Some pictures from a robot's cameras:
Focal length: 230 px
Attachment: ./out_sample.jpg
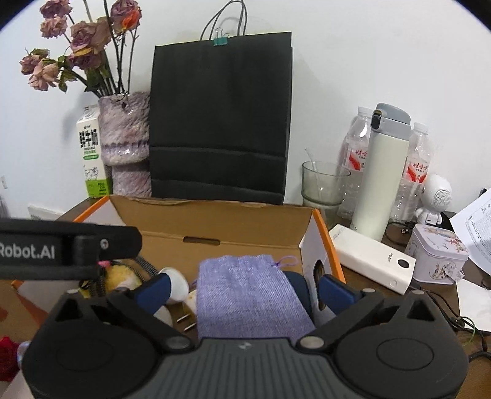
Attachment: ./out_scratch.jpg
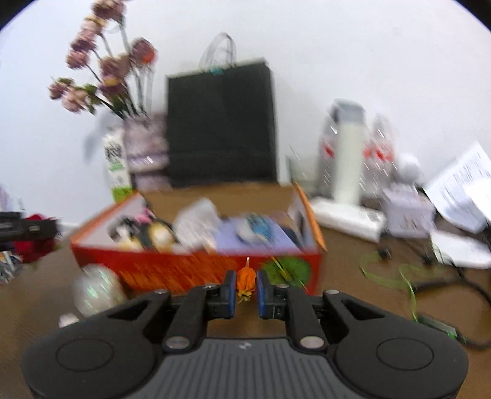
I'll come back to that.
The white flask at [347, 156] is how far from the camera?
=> roughly 0.406 m
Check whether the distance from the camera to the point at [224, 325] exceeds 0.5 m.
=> no
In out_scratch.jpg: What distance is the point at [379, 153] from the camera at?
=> roughly 0.469 m
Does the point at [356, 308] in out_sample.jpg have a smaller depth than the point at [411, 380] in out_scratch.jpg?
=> no
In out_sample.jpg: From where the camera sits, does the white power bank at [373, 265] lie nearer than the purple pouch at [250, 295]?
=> no
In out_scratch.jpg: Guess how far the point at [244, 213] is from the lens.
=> roughly 0.456 m
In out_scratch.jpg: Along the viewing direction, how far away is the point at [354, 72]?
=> roughly 0.440 m
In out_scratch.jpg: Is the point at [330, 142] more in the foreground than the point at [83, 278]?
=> no
